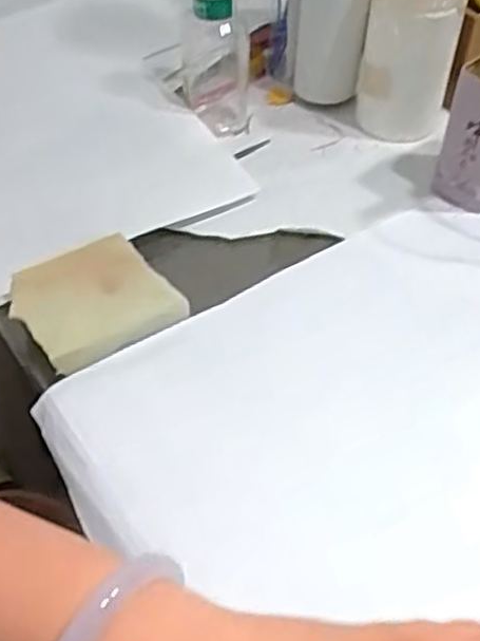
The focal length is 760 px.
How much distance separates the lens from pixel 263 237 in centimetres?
67.4

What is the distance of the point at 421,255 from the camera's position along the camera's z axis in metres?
0.647

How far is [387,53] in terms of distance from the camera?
0.739 meters

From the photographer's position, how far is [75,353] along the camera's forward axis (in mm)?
549

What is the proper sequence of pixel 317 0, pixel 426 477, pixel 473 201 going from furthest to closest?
1. pixel 317 0
2. pixel 473 201
3. pixel 426 477

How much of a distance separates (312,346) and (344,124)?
29.4cm

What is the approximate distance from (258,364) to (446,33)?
13.86 inches

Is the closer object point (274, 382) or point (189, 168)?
point (274, 382)

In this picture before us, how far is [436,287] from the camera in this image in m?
0.624

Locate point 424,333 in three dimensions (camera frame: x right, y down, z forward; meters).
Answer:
(0.145, 0.011, 0.605)

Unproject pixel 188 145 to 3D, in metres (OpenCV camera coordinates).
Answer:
(-0.054, -0.178, 0.791)

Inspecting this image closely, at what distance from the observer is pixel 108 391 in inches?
22.28

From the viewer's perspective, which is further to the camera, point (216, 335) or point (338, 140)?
point (338, 140)

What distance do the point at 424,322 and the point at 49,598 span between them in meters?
0.405

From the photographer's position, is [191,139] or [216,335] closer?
[216,335]

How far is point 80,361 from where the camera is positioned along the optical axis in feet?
1.816

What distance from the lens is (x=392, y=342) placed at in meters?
0.604

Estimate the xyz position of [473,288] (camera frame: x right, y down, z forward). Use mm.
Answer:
(189, -24, 630)

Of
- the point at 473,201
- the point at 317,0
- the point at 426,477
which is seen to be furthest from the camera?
the point at 317,0

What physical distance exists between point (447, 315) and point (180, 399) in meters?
0.221

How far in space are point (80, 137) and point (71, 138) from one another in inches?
0.43

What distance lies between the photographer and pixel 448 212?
699 mm

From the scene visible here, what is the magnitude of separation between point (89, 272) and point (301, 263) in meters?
0.177
